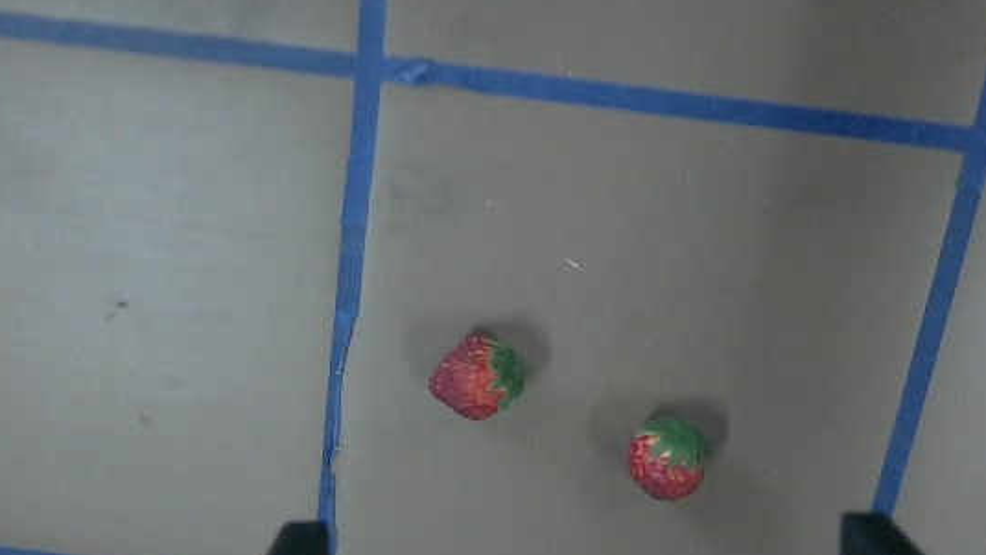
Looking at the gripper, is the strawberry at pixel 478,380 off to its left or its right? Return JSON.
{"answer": "left"}
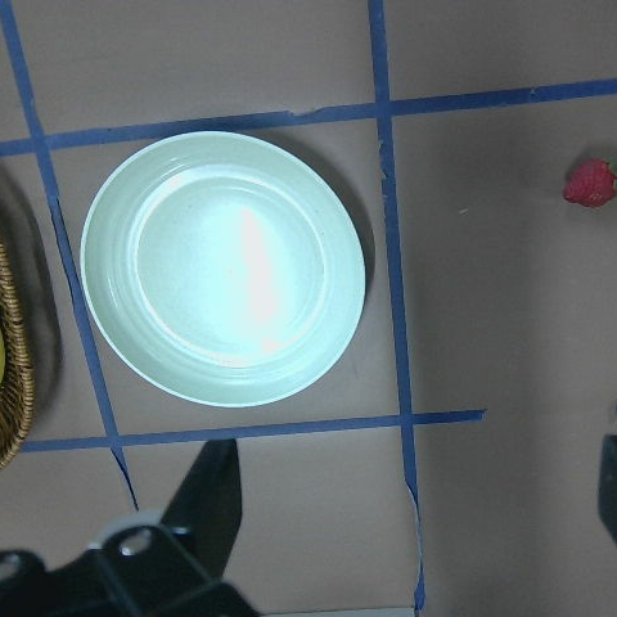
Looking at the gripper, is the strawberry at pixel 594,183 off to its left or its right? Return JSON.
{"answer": "right"}
